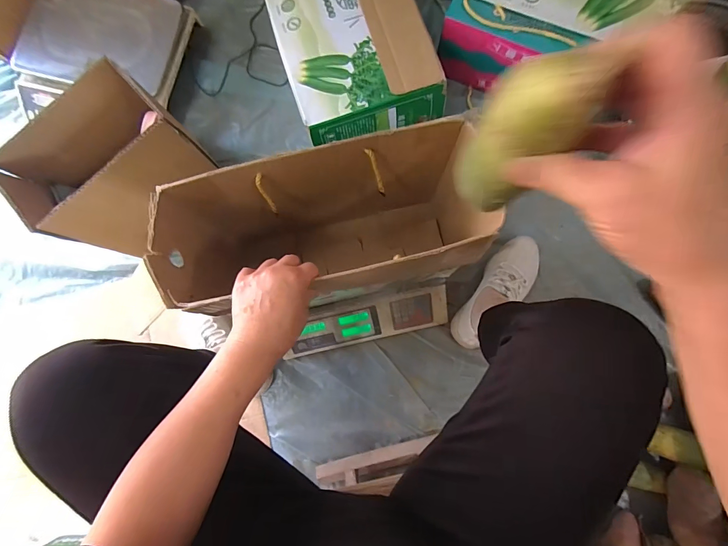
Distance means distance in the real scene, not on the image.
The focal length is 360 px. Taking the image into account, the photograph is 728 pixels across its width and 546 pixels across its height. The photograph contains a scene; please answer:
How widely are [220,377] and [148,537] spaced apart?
0.384 feet

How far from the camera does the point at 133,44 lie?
2.461 feet

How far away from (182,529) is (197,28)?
1011 millimetres

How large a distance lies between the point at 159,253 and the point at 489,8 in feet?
2.33

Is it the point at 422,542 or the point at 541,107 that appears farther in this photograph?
the point at 422,542

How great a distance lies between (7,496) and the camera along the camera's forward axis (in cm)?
115.6

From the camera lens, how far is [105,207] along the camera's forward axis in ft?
1.82

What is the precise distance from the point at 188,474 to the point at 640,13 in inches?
34.01

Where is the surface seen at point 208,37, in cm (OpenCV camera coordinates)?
(-37.7, -56.7, 88.4)

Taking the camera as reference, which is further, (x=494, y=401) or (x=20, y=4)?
(x=20, y=4)

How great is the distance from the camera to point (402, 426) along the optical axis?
0.70 meters

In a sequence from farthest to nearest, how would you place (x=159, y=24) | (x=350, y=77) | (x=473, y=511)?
1. (x=159, y=24)
2. (x=350, y=77)
3. (x=473, y=511)

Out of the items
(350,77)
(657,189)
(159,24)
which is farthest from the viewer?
(159,24)

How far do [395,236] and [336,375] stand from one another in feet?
0.99

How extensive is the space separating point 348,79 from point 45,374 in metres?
0.62

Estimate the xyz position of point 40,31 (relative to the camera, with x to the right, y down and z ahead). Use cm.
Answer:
(-69.6, -51.7, 77.4)

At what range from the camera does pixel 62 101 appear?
1.858 feet

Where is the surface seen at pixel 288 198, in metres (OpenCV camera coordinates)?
(-0.109, -0.105, 0.514)

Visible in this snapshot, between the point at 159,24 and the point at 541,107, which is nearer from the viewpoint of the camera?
the point at 541,107

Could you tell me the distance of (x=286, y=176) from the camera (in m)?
0.46

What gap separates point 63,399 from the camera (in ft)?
1.01

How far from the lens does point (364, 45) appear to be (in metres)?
0.67

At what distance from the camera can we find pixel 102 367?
1.064ft
